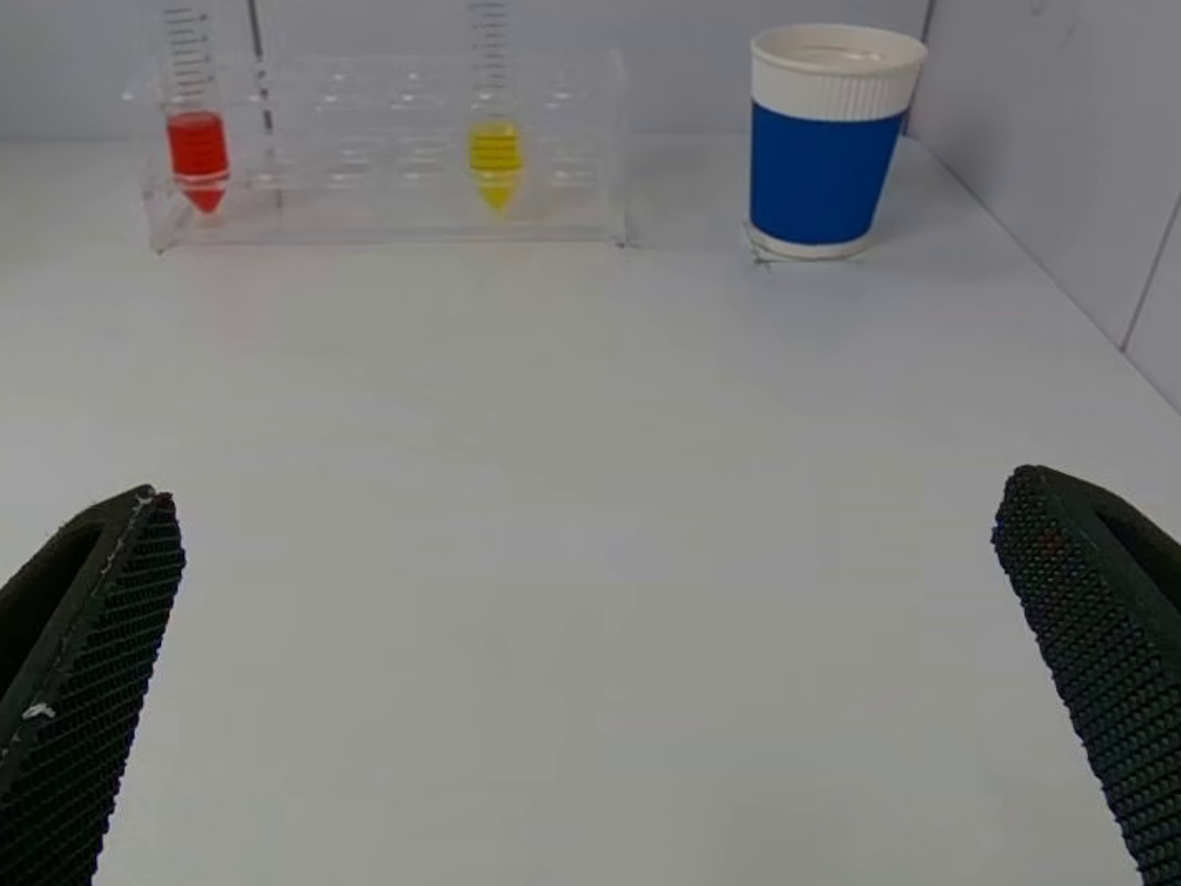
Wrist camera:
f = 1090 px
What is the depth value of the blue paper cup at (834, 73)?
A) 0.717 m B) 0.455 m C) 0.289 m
B
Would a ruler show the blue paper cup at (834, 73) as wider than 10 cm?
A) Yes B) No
B
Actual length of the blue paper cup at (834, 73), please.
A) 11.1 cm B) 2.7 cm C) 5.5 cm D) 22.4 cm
A
